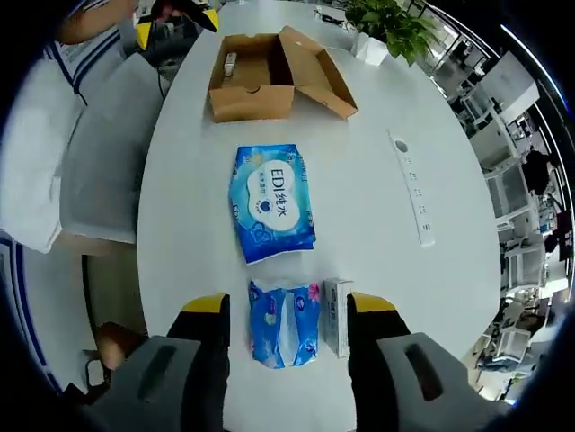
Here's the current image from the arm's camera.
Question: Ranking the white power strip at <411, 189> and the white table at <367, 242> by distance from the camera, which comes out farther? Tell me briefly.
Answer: The white power strip is further away.

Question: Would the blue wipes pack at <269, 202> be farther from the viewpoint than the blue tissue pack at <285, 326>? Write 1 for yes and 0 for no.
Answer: 1

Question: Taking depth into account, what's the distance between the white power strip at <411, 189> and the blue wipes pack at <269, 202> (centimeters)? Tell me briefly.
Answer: Approximately 33.2 centimeters.

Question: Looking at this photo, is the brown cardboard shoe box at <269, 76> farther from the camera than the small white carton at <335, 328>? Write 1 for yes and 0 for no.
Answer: 1

